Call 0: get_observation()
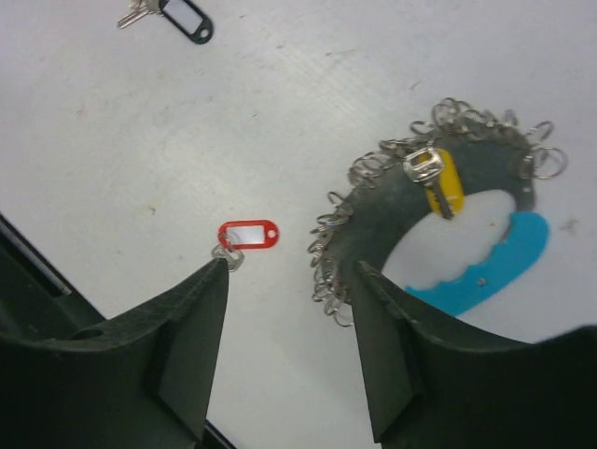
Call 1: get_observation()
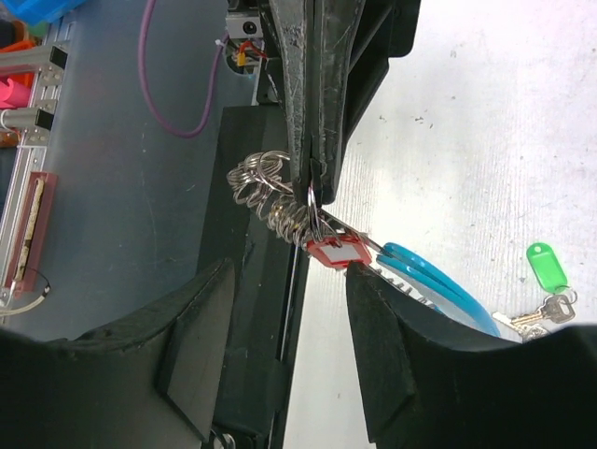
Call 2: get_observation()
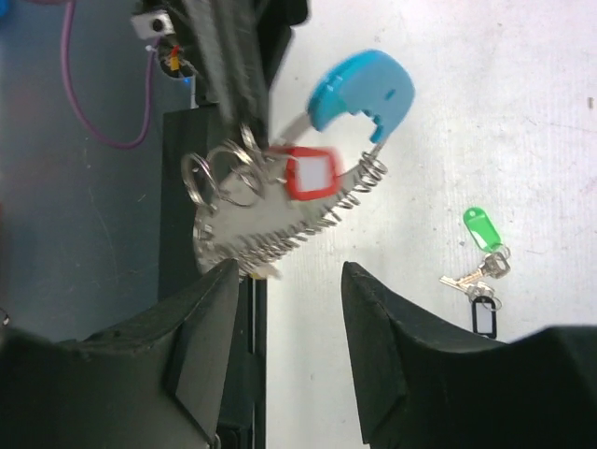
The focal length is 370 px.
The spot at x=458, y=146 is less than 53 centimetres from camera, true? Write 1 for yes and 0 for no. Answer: 1
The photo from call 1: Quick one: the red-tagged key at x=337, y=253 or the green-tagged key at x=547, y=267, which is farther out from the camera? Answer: green-tagged key
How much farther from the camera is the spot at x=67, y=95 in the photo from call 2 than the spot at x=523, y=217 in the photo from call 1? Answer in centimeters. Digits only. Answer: 22.4
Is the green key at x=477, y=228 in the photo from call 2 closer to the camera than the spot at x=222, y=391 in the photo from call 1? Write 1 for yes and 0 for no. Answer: 1
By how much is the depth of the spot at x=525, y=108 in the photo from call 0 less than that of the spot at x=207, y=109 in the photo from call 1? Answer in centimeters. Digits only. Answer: 28.5
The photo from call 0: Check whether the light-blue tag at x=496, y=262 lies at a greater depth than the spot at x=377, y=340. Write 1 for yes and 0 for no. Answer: 1
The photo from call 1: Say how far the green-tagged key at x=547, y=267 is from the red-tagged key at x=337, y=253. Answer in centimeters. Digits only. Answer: 31.2
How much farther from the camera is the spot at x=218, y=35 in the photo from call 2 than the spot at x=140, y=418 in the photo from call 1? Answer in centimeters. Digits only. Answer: 4.5
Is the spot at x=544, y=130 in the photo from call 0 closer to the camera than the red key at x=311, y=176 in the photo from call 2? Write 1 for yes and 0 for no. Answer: 0
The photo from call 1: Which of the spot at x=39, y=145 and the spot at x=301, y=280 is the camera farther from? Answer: spot at x=39, y=145
